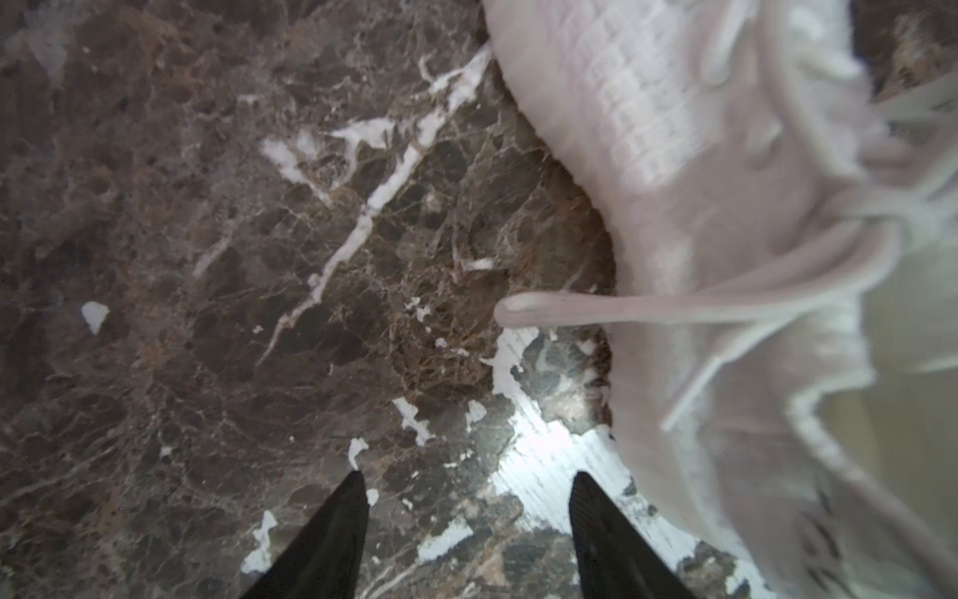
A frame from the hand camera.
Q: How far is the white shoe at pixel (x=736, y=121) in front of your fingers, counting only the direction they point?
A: 0.022 m
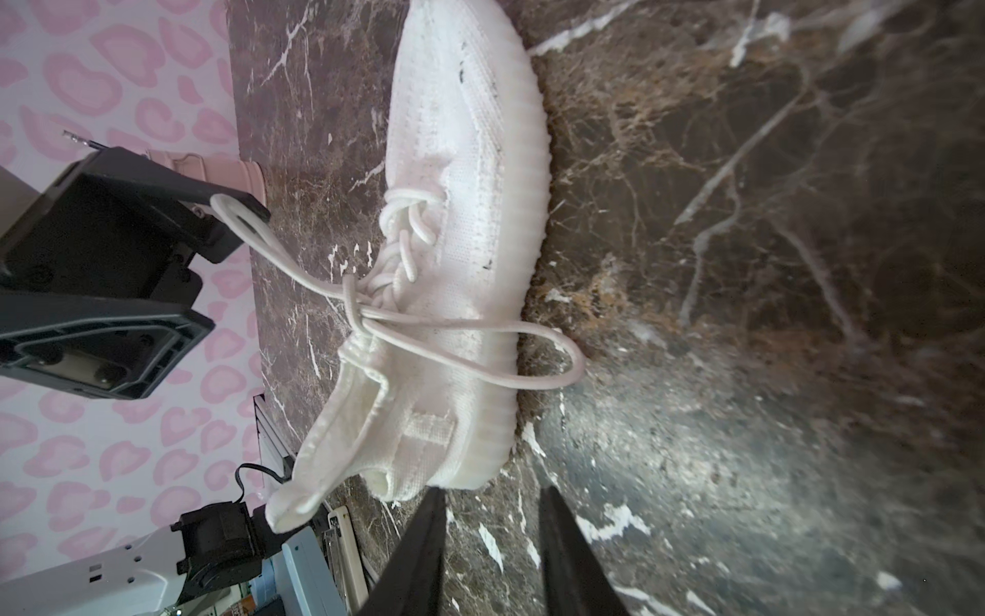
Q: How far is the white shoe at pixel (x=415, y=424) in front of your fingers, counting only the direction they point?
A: 0.062 m
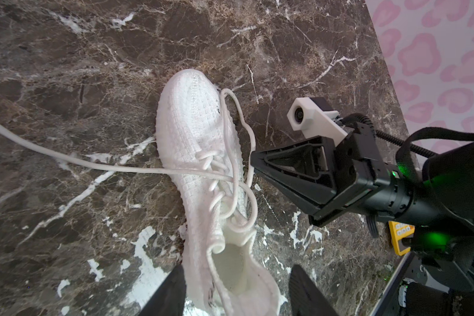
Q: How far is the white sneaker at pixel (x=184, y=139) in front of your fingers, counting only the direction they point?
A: 0.123 m
